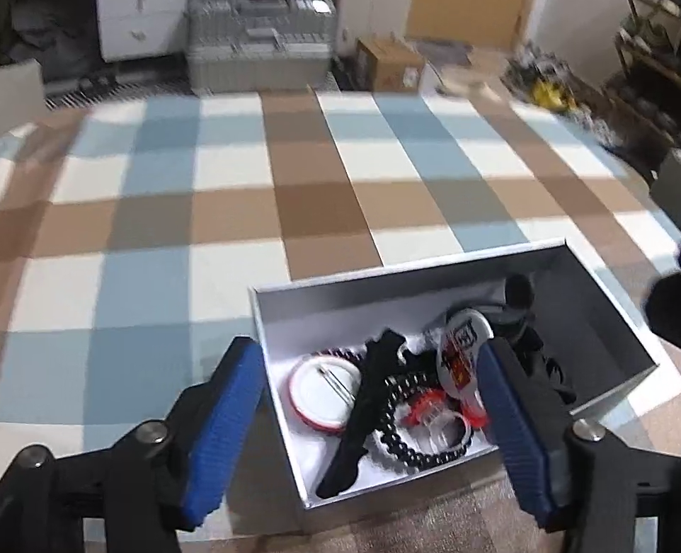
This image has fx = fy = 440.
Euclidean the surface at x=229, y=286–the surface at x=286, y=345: 0.068 metres
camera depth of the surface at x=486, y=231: 0.330 metres
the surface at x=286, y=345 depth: 0.222 metres
